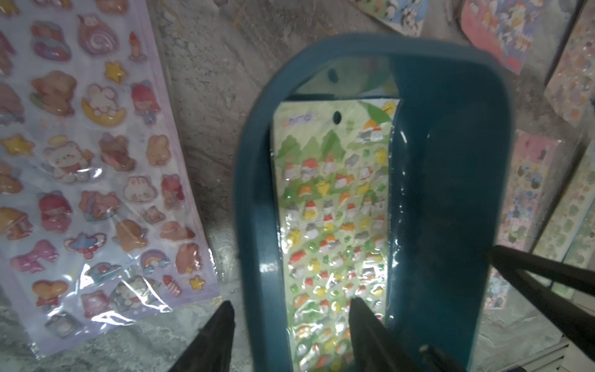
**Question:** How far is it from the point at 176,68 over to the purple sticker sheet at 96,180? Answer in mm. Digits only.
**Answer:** 68

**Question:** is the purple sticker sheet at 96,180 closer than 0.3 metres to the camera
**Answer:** yes

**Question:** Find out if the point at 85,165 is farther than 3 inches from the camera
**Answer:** yes

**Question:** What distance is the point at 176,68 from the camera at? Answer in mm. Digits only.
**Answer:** 109

